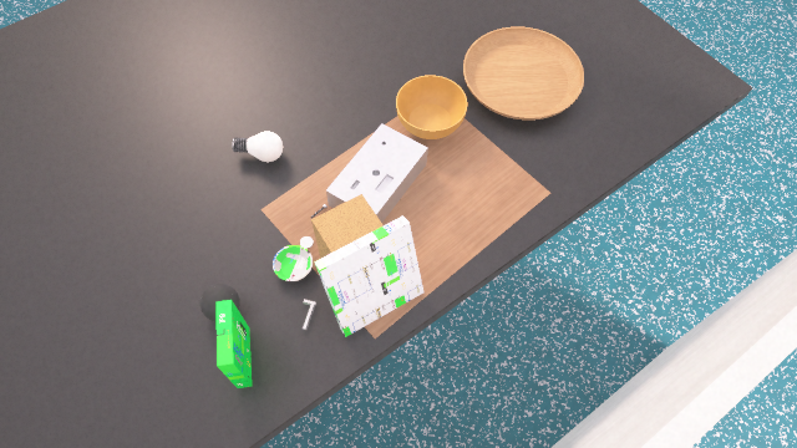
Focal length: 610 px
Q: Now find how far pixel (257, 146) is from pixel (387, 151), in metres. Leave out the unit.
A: 0.219
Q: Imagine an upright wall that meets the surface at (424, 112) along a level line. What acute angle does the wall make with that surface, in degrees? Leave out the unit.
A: 89
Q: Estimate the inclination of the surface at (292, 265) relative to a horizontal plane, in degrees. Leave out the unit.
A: 0
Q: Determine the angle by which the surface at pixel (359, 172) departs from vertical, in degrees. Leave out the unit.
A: 90
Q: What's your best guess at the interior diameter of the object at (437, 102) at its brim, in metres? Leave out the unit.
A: 0.119
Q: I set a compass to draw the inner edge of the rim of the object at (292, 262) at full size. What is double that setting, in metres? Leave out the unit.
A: 0.056
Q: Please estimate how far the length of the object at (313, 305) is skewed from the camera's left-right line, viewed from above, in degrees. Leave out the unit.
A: 76
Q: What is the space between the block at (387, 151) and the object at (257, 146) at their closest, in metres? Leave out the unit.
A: 0.119
